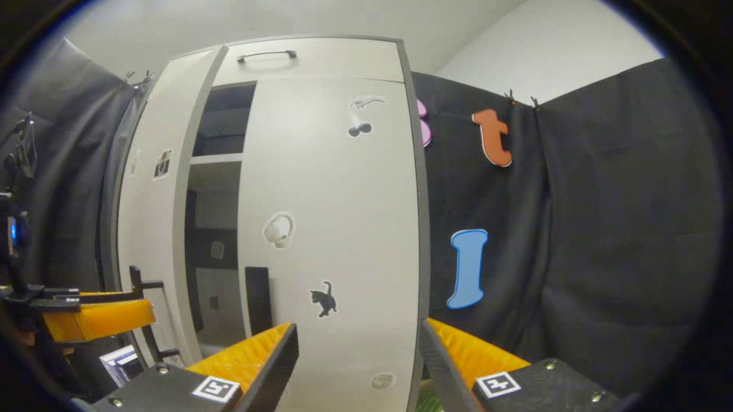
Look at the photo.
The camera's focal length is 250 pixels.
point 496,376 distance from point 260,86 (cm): 49.1
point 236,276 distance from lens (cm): 59.5
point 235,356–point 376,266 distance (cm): 26.4
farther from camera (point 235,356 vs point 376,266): point 376,266
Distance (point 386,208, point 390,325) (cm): 20.1
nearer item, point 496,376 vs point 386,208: point 496,376
